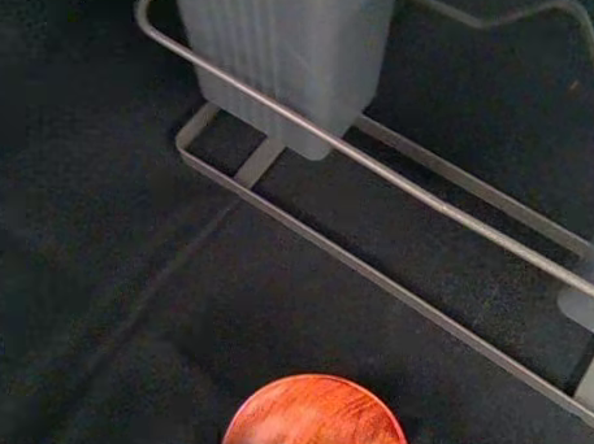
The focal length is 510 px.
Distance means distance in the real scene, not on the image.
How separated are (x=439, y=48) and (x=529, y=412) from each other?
0.182 m

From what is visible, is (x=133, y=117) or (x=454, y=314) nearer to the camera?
(x=454, y=314)

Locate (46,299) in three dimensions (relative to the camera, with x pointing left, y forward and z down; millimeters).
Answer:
(107, 212, 33)

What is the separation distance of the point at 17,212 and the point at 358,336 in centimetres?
16.3

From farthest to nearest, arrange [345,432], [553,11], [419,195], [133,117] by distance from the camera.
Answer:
[553,11] > [133,117] > [345,432] > [419,195]

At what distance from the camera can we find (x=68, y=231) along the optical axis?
22.5cm

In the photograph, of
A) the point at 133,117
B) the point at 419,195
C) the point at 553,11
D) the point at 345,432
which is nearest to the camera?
the point at 419,195

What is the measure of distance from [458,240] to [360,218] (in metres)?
0.043

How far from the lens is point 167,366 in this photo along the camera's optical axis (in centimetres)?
20.1

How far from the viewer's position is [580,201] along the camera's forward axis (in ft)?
0.776

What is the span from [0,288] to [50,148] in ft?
0.234

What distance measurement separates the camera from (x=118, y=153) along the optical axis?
0.243 meters

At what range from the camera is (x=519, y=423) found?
19.1 centimetres

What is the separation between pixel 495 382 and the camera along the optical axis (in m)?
0.198

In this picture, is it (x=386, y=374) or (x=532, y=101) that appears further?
(x=532, y=101)

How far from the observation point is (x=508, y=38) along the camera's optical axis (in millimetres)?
276

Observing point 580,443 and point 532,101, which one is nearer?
point 580,443

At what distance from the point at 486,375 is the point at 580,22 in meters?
0.198

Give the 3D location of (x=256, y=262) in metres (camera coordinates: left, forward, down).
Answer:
(0.017, 0.219, 0.018)

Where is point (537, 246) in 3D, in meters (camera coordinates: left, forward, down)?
(-0.103, 0.222, 0.011)

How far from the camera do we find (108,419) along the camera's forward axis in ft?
0.630

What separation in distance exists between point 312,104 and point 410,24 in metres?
0.148

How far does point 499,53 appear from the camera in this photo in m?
0.272
